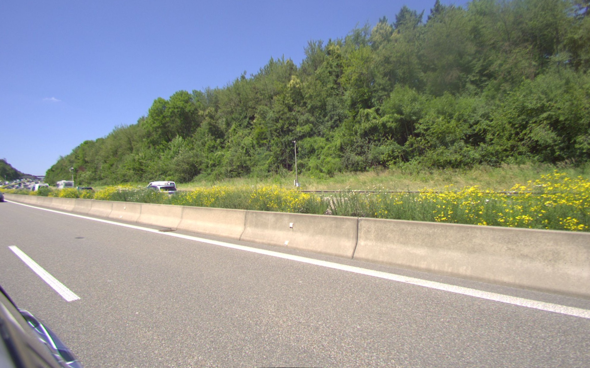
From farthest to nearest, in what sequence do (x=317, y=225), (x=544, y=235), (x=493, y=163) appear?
(x=493, y=163) → (x=317, y=225) → (x=544, y=235)

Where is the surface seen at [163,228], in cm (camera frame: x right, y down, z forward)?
(-464, 161, 1119)

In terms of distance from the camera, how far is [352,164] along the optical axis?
3535 cm

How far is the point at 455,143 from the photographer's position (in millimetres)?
28496

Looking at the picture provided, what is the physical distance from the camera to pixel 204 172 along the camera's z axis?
197 feet

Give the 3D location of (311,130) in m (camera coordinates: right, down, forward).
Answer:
(3.16, -7.63, 45.92)

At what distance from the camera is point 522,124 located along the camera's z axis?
2627cm

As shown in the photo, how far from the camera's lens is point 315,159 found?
1574 inches

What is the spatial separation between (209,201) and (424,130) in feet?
90.3

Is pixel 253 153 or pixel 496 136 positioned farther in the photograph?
pixel 253 153

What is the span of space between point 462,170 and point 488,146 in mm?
2979

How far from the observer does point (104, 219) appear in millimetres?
15197

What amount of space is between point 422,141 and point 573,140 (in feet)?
34.8

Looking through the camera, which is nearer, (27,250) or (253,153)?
(27,250)

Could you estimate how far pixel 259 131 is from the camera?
56275mm

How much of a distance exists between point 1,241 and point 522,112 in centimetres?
3403

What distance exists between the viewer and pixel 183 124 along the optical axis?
261ft

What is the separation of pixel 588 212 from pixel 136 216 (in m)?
14.1

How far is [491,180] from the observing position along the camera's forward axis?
79.2ft

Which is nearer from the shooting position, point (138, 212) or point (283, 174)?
point (138, 212)

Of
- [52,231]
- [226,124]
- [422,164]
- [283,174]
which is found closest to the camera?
[52,231]

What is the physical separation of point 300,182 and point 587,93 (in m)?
26.6

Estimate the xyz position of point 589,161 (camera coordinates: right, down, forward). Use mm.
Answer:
(22406, -1576, 23001)
